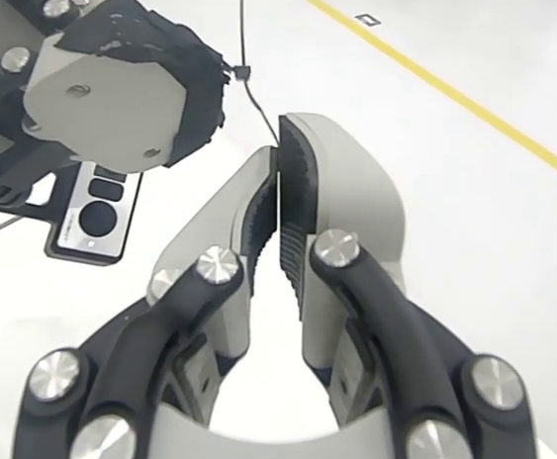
larger camera distance point [525, 78] or point [543, 278]: point [525, 78]
distance point [291, 12] to point [543, 278] (centimeters): 174
distance from camera to point [283, 67] (centimeters): 192
point [393, 2] depth estimate (centimeters): 261
straight-line distance point [23, 155] to point [67, 96] (centimeters): 3
